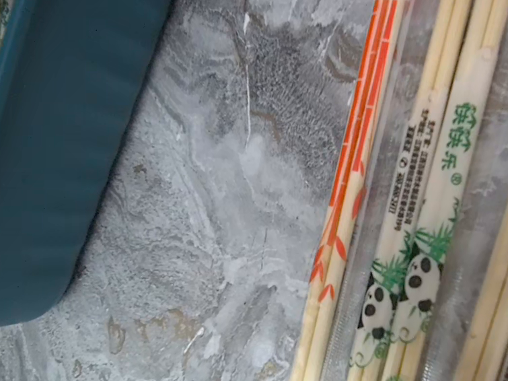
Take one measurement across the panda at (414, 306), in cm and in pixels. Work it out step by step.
Actual size ~ 2.6 cm
Edges: (405, 341), (429, 256)
Size in the image = sqrt((429 - 405)**2 + (341 - 256)**2) = 88 px
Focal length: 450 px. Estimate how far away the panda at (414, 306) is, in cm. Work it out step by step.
Depth = focal length * actual size / size in the image = 450 * 2.6 / 88 = 13.3 cm
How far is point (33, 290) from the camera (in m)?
0.208
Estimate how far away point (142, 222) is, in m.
0.210
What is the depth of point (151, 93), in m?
0.212
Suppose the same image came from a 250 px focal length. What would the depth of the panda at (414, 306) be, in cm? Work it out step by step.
Depth = focal length * actual size / size in the image = 250 * 2.6 / 88 = 7.4 cm
